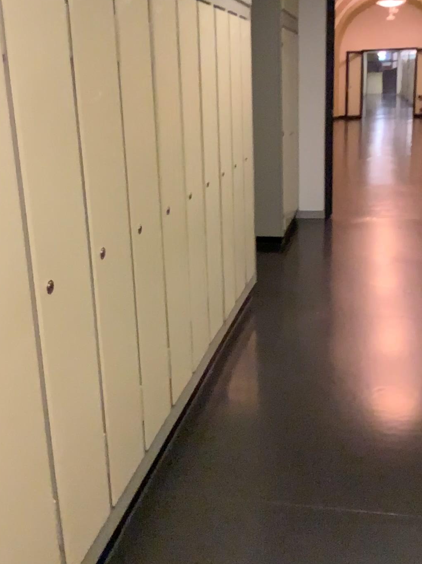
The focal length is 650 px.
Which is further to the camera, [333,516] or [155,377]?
[155,377]

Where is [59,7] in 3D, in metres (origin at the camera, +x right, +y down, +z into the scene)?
(-0.36, -0.66, 1.54)

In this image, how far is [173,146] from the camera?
242 cm

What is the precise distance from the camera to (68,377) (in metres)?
1.69

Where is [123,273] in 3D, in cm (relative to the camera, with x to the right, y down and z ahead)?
(-26, -3, 199)

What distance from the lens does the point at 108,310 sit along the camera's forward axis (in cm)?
190

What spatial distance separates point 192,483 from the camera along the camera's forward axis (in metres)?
2.45

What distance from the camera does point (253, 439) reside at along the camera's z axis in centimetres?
271

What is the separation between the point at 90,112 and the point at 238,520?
4.60 feet

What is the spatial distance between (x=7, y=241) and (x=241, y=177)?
8.08 feet

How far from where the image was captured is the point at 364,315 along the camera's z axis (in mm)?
3937

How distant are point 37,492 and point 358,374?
2.00 metres

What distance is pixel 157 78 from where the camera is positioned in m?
2.23

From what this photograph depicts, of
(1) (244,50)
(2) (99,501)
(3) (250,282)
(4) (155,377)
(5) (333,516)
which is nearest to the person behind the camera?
(2) (99,501)

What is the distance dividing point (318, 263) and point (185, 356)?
7.73 ft

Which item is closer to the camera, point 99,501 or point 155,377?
point 99,501

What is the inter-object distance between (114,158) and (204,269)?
1.17 metres

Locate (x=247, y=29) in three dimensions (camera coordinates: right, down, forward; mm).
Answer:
(207, -1443, 3628)

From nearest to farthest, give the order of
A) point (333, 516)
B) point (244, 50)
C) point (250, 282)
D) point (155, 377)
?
point (333, 516), point (155, 377), point (244, 50), point (250, 282)

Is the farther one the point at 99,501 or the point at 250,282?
the point at 250,282

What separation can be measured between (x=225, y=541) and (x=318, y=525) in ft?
1.01

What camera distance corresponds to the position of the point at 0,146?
133cm

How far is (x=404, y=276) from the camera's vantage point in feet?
14.9
